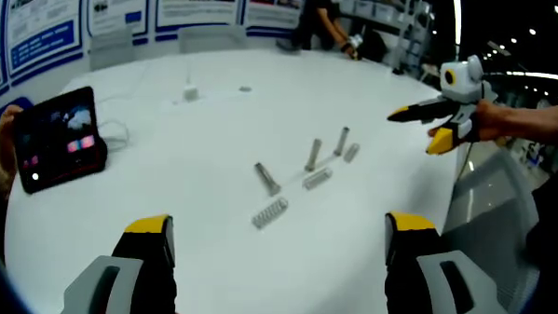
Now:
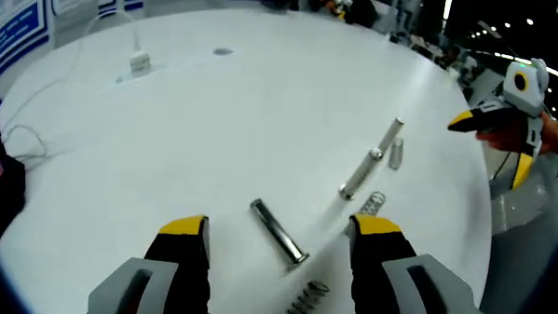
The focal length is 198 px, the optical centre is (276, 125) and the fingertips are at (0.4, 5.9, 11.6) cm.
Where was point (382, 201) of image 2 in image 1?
[330, 174]
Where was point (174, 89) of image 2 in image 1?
[216, 112]
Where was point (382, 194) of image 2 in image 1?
[330, 169]
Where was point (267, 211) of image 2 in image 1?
[262, 167]
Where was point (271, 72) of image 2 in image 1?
[281, 104]
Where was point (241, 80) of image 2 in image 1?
[261, 109]
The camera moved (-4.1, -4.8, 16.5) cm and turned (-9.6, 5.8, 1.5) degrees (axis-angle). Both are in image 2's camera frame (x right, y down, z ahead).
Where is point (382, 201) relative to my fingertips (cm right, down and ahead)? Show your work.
In image 1: (330, 174)
Lens distortion: too large to triangulate
Depth by eye ≈ 16.0 cm
Right of the camera ≈ 10.2 cm
Down from the camera ≈ 7.3 cm
From the fingertips = (right, down, depth) − fingertips = (10.2, 7.3, 16.0) − (0.4, 5.9, 11.6) = (9.8, 1.4, 4.4) cm
Between the fingers? no
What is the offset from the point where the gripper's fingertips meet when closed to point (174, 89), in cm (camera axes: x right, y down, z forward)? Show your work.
In image 1: (216, 112)
Lens distortion: too large to triangulate
Depth by eye ≈ 25.0 cm
Right of the camera ≈ -14.3 cm
Down from the camera ≈ -5.1 cm
From the fingertips = (right, down, depth) − fingertips = (-14.3, -5.1, 25.0) − (0.4, 5.9, 11.6) = (-14.7, -11.0, 13.4) cm
Between the fingers? no
